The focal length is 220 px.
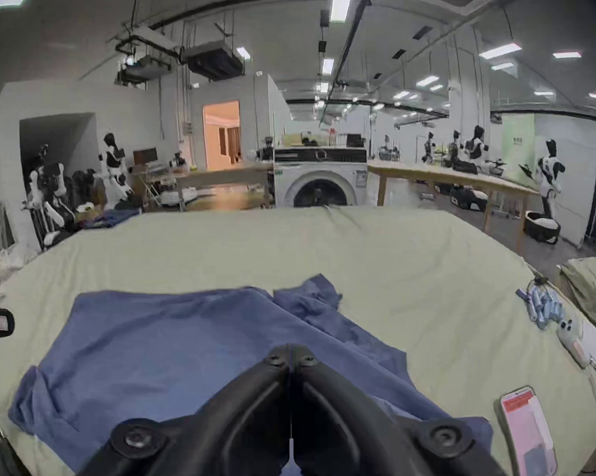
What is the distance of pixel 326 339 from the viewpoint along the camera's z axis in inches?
11.36

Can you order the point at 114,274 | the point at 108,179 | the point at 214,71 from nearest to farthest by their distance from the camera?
1. the point at 114,274
2. the point at 108,179
3. the point at 214,71

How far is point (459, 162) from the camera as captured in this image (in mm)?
1673

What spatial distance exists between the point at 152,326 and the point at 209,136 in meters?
7.068

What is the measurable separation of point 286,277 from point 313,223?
35.5 cm

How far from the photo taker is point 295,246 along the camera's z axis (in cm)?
60.0

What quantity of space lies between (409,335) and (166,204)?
430.5 cm

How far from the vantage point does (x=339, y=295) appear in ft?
1.232

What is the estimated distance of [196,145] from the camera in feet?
18.942

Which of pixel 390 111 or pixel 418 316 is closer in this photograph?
pixel 418 316

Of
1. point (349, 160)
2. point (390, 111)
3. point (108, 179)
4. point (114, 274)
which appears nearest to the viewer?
point (114, 274)

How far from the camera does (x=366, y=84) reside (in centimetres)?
708.0

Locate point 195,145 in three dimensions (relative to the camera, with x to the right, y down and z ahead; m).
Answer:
(-2.998, -2.782, 5.772)

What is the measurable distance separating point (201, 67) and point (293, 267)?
591.2 centimetres

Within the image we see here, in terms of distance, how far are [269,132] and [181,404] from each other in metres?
6.420

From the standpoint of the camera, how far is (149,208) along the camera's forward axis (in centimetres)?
363.2

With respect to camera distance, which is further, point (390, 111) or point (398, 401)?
point (390, 111)

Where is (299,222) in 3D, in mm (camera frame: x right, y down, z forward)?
(6, -57, 800)

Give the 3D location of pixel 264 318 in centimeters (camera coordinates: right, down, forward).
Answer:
(-5.2, 12.4, 32.4)

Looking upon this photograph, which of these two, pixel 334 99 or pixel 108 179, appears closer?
pixel 108 179

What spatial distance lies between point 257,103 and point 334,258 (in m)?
6.282

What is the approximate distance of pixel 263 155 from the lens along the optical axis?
8.673ft

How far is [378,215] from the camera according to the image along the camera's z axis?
86.3 centimetres
